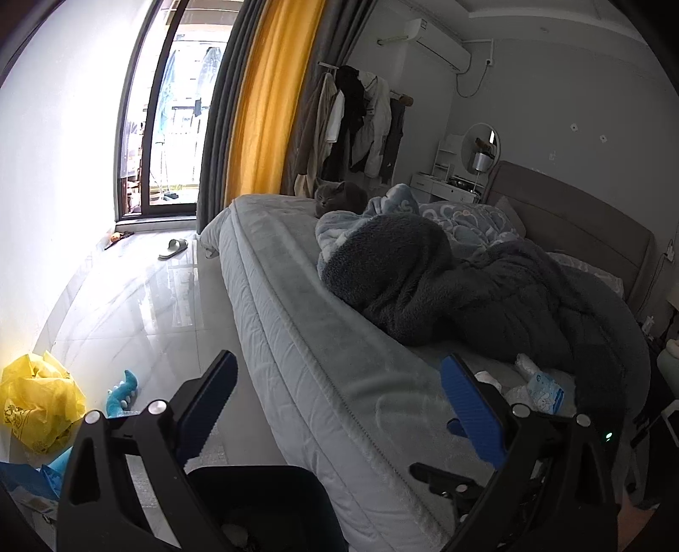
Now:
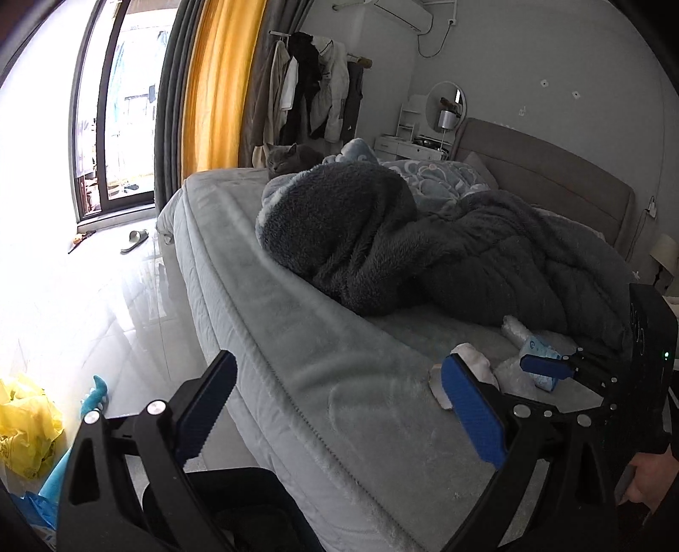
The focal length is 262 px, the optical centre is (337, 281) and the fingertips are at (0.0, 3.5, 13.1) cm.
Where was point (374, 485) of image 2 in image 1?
[407, 473]
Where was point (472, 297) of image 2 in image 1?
[492, 336]
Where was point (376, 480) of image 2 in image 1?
[409, 469]
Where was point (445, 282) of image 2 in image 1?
[472, 322]
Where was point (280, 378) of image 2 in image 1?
[337, 388]
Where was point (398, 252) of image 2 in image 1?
[438, 295]
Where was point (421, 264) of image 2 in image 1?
[455, 306]
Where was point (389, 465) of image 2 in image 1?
[420, 458]
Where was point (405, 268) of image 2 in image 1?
[442, 308]
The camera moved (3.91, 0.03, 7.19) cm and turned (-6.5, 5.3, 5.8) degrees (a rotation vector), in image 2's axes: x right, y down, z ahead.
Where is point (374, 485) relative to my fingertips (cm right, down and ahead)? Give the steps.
Same point in image 1: (407, 473)
Lens distortion: significant, but it mostly cancels in the depth
With the camera's turn undone = (407, 473) rotated by (6.5, -5.3, -5.8) degrees = (393, 421)
Shift in y = 421 - 485 = -64 px
Pixels from centre = 421 - 281 = 140 px
Depth = (focal length × move down - pixels from centre × move ahead) / shift = (262 × 0.03 - 140 × 7.19) / (-64) = (7.86 - 1006.6) / (-64) = -998.74 / (-64) = 15.6 cm
Right of the camera ≈ 2.8 cm
Down from the camera ≈ 15.9 cm
From the fingertips = (right, down, depth) - fingertips = (2.8, 15.9, 15.6) - (0.0, 3.5, 13.1) = (2.8, 12.4, 2.5) cm
Between the fingers? no
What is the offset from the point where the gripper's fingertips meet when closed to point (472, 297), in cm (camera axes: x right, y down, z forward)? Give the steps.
Same point in image 1: (492, 336)
Lens distortion: too large to triangulate
Depth by eye ≈ 32.3 cm
Right of the camera ≈ 18.4 cm
Down from the camera ≈ 2.2 cm
From the fingertips = (right, down, depth) - fingertips = (18.4, 2.2, 32.3) - (0.0, 3.5, 13.1) = (18.4, -1.3, 19.2) cm
Between the fingers? no
